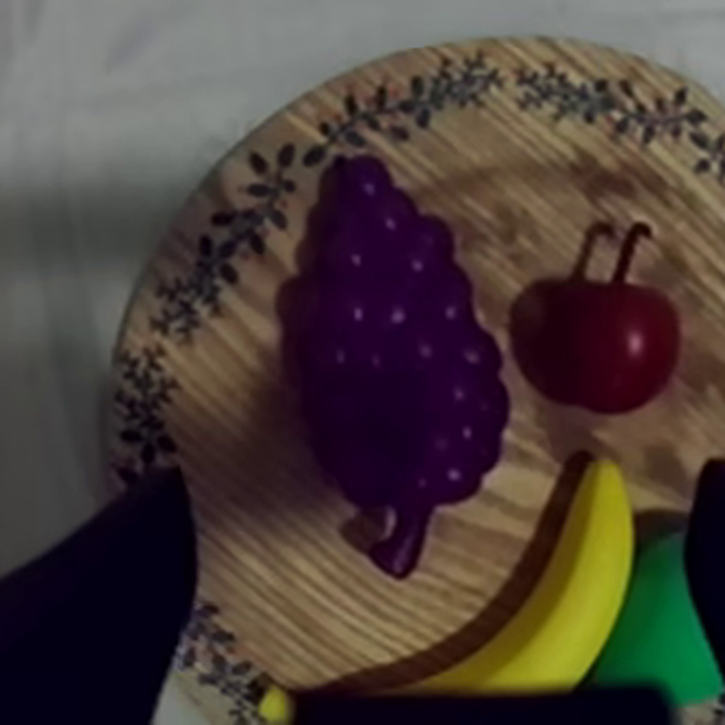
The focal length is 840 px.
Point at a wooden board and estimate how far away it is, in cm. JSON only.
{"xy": [541, 137], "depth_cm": 31.8}
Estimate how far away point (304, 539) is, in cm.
30.0
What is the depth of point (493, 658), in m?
0.29
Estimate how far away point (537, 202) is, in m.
0.32
